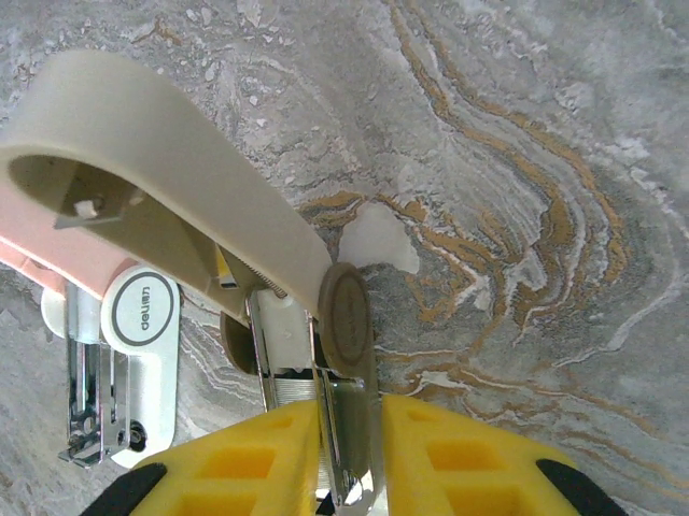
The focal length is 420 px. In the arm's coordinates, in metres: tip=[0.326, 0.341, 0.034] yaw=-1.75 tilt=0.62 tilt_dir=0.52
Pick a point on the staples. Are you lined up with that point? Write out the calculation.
Staples: pixel (289, 389)
Spot straight below the gripper: (354, 414)
Gap right in the picture ≈ -0.014 m
Gap up in the picture ≈ 0.006 m
Picture right, in the arm's axes = (cos(yaw), sin(yaw)) = (cos(-1.75), sin(-1.75)) = (-0.178, -0.984)
Picture up, in the arm's axes = (-sin(yaw), cos(yaw)) = (0.984, -0.178)
Move = gap right · picture right + gap up · picture up = -0.014 · (-0.178, -0.984) + 0.006 · (0.984, -0.178) = (0.008, 0.013) m
Target = tip + move = (0.326, 0.341) + (0.008, 0.013) = (0.334, 0.354) m
Length of the move = √(0.008² + 0.013²) = 0.015 m
Lined up (within 0.02 m)? 0.015 < 0.02, so yes
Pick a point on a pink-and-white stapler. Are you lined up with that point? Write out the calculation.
Pink-and-white stapler: pixel (118, 371)
Spot straight below the gripper: (354, 414)
Gap right in the picture ≈ -0.072 m
Gap up in the picture ≈ 0.004 m
Picture right, in the arm's axes = (cos(yaw), sin(yaw)) = (cos(-1.75), sin(-1.75)) = (-0.178, -0.984)
Picture up, in the arm's axes = (-sin(yaw), cos(yaw)) = (0.984, -0.178)
Move = gap right · picture right + gap up · picture up = -0.072 · (-0.178, -0.984) + 0.004 · (0.984, -0.178) = (0.017, 0.070) m
Target = tip + move = (0.326, 0.341) + (0.017, 0.070) = (0.343, 0.411) m
Length of the move = √(0.017² + 0.070²) = 0.072 m
Lined up (within 0.02 m)? 0.072 ≥ 0.02, so no
